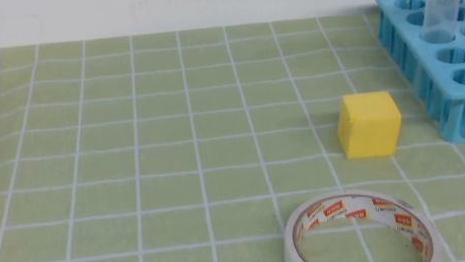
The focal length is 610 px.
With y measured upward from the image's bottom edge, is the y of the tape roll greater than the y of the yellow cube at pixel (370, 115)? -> no
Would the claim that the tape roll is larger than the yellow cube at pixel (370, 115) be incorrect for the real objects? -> no
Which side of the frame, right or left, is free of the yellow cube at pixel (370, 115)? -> left
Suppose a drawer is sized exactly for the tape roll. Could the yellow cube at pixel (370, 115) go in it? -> yes
